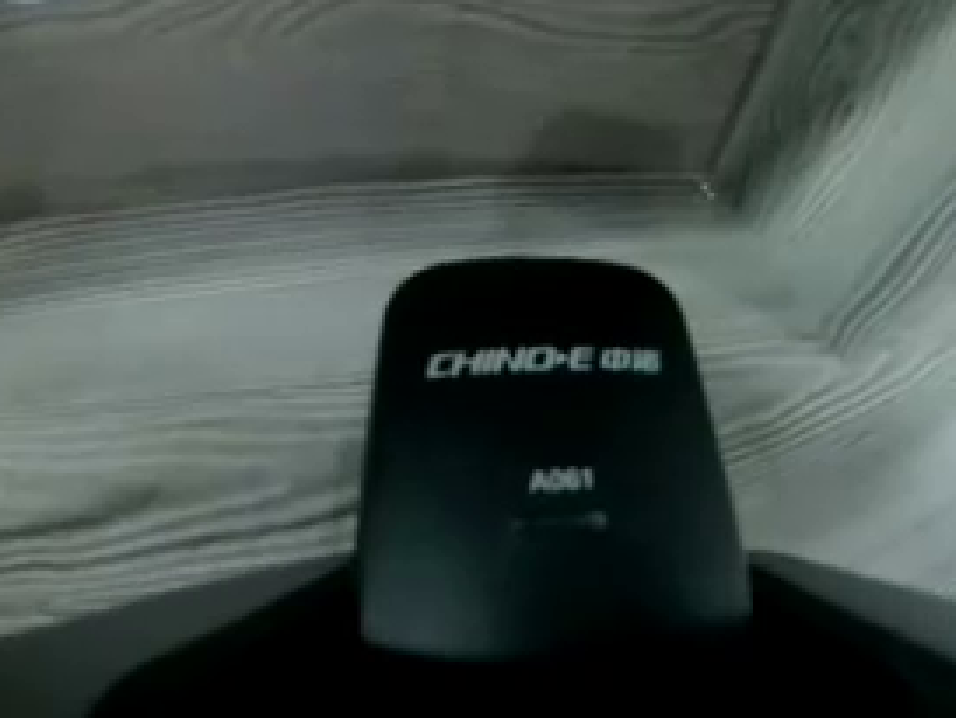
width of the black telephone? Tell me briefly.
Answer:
The width of the black telephone is 2.5 in.
